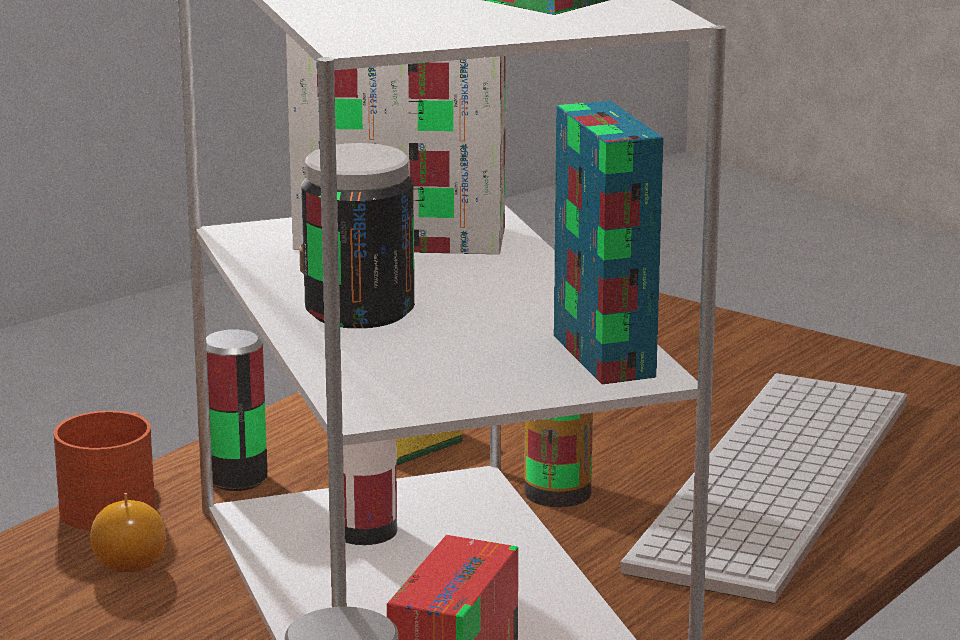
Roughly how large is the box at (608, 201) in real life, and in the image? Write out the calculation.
Physical size ≈ 19.5 cm
Edges: (606, 383), (610, 100)
Apparent size = sqrt((610 - 606)^2 + (383 - 100)^2) = 283 px
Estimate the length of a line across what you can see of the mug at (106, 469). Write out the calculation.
Physical size ≈ 8.1 cm
Edges: (56, 473), (152, 467)
Apparent size = sqrt((152 - 56)^2 + (473 - 467)^2) = 96 px
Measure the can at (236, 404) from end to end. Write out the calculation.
Physical size ≈ 14.1 cm
Edges: (233, 330), (241, 490)
Apparent size = sqrt((241 - 233)^2 + (490 - 330)^2) = 160 px
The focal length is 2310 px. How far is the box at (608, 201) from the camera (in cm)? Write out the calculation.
Depth = focal length * physical size / apparent size = 2310 * 19.5 / 283 = 159.2 cm
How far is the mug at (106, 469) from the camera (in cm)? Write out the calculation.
Depth = focal length * physical size / apparent size = 2310 * 8.1 / 96 = 194.9 cm
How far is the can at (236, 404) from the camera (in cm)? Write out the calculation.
Depth = focal length * physical size / apparent size = 2310 * 14.1 / 160 = 203.6 cm
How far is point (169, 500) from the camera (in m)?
2.00
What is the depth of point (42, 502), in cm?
391.9
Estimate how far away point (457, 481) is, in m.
2.02
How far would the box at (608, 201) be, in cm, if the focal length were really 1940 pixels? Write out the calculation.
Depth = focal length * physical size / apparent size = 1940 * 19.5 / 283 = 133.7 cm
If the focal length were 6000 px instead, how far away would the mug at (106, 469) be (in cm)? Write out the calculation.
Depth = focal length * physical size / apparent size = 6000 * 8.1 / 96 = 506.2 cm
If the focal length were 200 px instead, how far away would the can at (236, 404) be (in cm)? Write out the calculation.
Depth = focal length * physical size / apparent size = 200 * 14.1 / 160 = 17.6 cm
